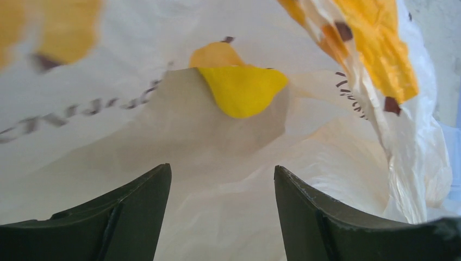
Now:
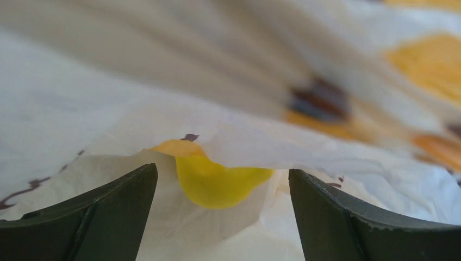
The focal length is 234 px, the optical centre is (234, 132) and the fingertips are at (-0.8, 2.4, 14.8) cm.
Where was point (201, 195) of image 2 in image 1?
[236, 108]
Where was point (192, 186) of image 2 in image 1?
[227, 102]
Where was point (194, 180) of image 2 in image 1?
[228, 96]
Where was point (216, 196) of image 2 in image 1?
[247, 107]
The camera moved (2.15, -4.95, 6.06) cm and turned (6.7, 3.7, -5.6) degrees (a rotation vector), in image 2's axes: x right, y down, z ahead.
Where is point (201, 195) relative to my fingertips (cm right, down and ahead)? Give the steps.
In image 1: (236, 108)
Lens distortion: small
Without the rotation = (236, 108) rotated by (-6.7, -3.7, 5.6) degrees = (222, 135)
Disparity in y = 135 - 195 = -60 px
Pixels from centre = 135 - 132 = 3 px
Depth = (focal length * move down - pixels from centre * move ahead) / disparity = (234 * (-4.95) - 3 * 6.06) / (-60) = (-1158.3 - 18.18) / (-60) = -1176.48 / (-60) = 19.6 cm
Right of the camera = (x - centre x) * depth / focal length = (201 - 234) * 19.6 / 234 = -2.8 cm
Down from the camera = (y - centre y) * depth / focal length = (195 - 132) * 19.6 / 234 = 5.3 cm
Offset = (right, down, depth) - fingertips = (-2.8, 5.3, 19.6) - (-0.8, 2.4, 14.8) = (-2.0, 2.9, 4.8) cm
Would closing now pinch that exact spot? no
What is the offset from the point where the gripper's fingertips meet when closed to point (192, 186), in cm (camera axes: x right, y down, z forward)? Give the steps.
In image 1: (227, 102)
Lens distortion: small
Without the rotation = (227, 102) rotated by (-6.7, -3.7, 5.6) degrees = (214, 128)
Disparity in y = 128 - 186 = -58 px
Pixels from centre = 128 - 132 = -4 px
Depth = (focal length * move down - pixels from centre * move ahead) / disparity = (234 * (-4.95) - (-4) * 6.06) / (-58) = (-1158.3 - (-24.24)) / (-58) = -1134.06 / (-58) = 19.6 cm
Right of the camera = (x - centre x) * depth / focal length = (192 - 234) * 19.6 / 234 = -3.5 cm
Down from the camera = (y - centre y) * depth / focal length = (186 - 132) * 19.6 / 234 = 4.5 cm
Offset = (right, down, depth) - fingertips = (-3.5, 4.5, 19.6) - (-0.8, 2.4, 14.8) = (-2.7, 2.1, 4.8) cm
Would closing now pinch that exact spot? no
